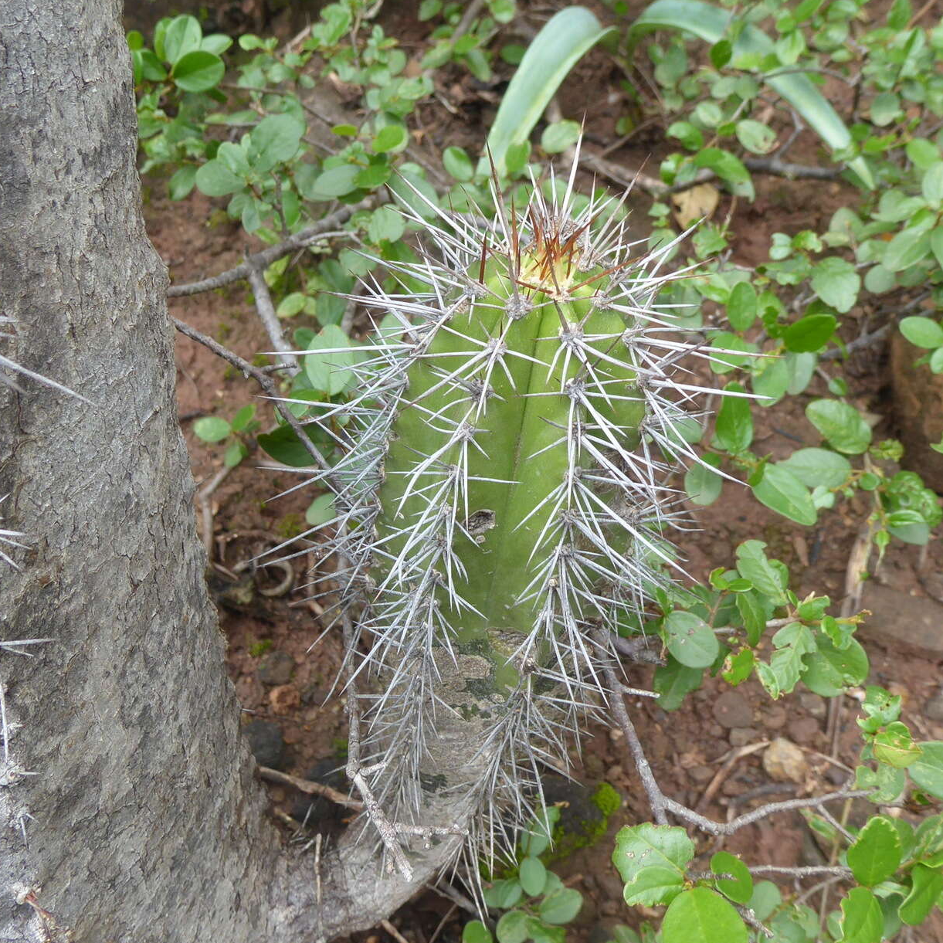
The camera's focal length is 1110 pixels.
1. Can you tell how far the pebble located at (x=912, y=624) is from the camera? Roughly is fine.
44 centimetres
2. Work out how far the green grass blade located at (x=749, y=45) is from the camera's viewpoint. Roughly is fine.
48 centimetres
